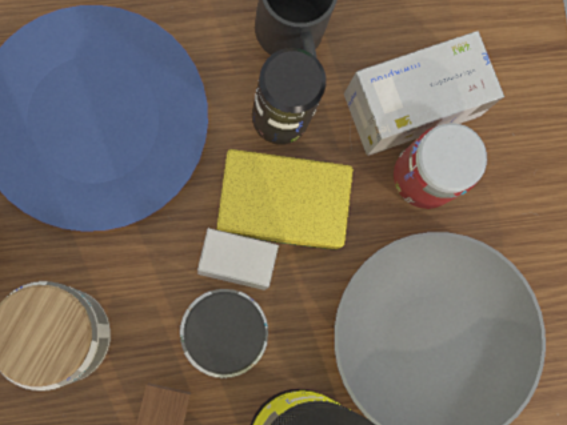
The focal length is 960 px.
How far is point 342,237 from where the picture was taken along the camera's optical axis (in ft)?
2.74

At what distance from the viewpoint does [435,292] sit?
2.847 ft

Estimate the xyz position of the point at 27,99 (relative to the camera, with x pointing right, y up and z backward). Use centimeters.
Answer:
(-23.0, 10.2, -85.9)

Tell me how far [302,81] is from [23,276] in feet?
1.00

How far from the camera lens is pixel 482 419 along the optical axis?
83.5cm

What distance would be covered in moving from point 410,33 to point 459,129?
155mm

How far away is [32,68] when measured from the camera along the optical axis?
86.0 cm

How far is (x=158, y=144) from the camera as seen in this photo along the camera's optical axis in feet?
2.83

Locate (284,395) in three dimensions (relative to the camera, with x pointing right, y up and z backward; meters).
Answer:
(0.001, -0.152, -0.804)

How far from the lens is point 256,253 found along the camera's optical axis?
80.7cm

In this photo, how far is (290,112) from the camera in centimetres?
74.9

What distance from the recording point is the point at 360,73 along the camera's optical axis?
2.665 ft

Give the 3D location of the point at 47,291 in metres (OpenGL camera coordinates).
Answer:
(-0.177, -0.059, -0.722)

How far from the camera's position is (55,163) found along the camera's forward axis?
855mm
